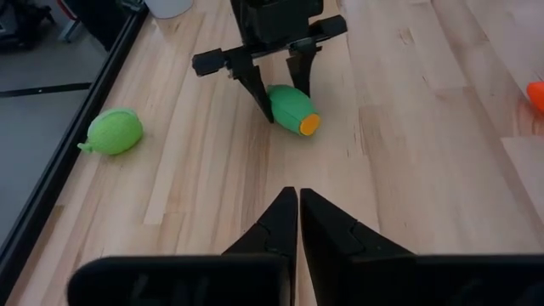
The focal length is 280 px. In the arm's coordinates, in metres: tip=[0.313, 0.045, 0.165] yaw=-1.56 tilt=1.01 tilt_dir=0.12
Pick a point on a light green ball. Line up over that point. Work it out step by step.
Light green ball: at (116, 128)
Where the gripper would land: (320, 293)
Gap right in the picture ≈ -0.238 m
Gap up in the picture ≈ 0.192 m
Picture right, in the arm's axes = (cos(yaw), sin(yaw)) = (cos(-1.56), sin(-1.56)) = (0.011, -1.000)
Picture up, in the arm's axes = (-sin(yaw), cos(yaw)) = (1.000, 0.011)
Move = gap right × picture right + gap up × picture up = -0.238 × (0.011, -1.000) + 0.192 × (1.000, 0.011) = (0.189, 0.240) m
Target = tip + move = (0.313, 0.045) + (0.189, 0.240) = (0.502, 0.285) m
Distance to move = √(0.189² + 0.240²) = 0.305 m
Lined up to begin with (within 0.02 m)? 0.305 ≥ 0.02, so no
